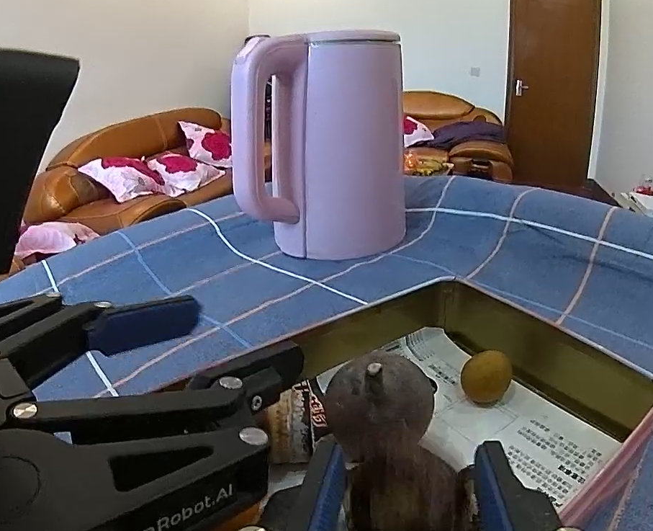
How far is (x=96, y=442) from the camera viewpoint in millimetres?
97

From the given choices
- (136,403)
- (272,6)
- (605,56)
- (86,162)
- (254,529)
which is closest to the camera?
(254,529)

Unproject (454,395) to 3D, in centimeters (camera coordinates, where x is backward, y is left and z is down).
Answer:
(-22.7, -6.9, 7.1)

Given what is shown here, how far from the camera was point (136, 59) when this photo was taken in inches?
116.48

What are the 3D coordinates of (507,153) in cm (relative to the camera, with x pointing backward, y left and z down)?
(-312.0, -134.1, -89.5)

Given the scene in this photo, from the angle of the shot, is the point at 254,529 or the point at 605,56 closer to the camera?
the point at 254,529

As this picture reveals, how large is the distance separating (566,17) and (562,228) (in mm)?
4260

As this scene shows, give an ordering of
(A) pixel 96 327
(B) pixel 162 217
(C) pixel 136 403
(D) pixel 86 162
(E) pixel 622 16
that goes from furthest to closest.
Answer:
(E) pixel 622 16 > (D) pixel 86 162 > (B) pixel 162 217 > (A) pixel 96 327 > (C) pixel 136 403

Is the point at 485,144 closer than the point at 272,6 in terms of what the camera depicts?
Yes

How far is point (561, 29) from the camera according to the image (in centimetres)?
335.0

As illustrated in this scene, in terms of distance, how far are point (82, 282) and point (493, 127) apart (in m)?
3.533

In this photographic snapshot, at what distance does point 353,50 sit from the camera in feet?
1.149

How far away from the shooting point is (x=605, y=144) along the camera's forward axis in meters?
3.434

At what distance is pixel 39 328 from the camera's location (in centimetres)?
13.3

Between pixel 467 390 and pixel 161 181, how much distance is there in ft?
7.970

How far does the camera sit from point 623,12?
2.745 meters

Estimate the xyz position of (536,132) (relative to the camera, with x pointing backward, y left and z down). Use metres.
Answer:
(-3.810, -1.950, -1.353)

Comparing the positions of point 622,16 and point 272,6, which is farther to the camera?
point 272,6

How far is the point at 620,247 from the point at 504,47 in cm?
412.6

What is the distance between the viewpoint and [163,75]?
327.6 centimetres

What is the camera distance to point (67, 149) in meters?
2.305

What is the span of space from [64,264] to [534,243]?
459 mm

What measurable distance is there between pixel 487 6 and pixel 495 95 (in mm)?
916
